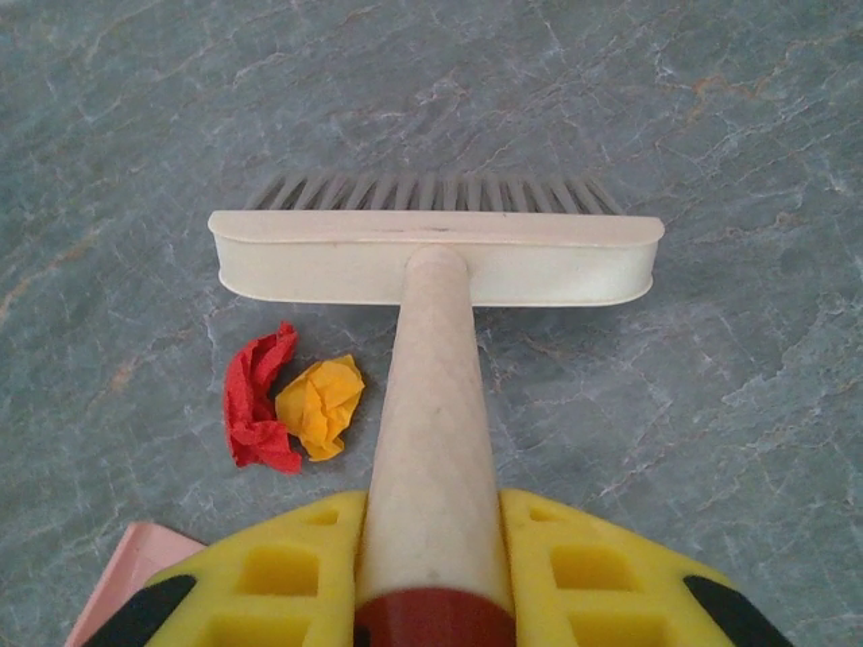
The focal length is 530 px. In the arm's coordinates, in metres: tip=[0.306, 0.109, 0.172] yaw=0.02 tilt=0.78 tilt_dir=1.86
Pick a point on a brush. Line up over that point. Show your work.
Brush: at (436, 256)
Spot straight below the gripper: (439, 517)
Gap right in the picture ≈ -0.014 m
Gap up in the picture ≈ 0.071 m
Picture right, in the arm's axes = (cos(yaw), sin(yaw)) = (cos(0.02), sin(0.02)) = (1.000, 0.020)
Picture up, in the arm's axes = (-sin(yaw), cos(yaw)) = (-0.020, 1.000)
Move = gap right × picture right + gap up × picture up = -0.014 × (1.000, 0.020) + 0.071 × (-0.020, 1.000) = (-0.015, 0.071) m
New position = tip + move = (0.306, 0.109) + (-0.015, 0.071) = (0.291, 0.180) m
Length of the move = √((-0.015)² + 0.071²) = 0.073 m
Lined up already (within 0.02 m)? 0.073 ≥ 0.02, so no
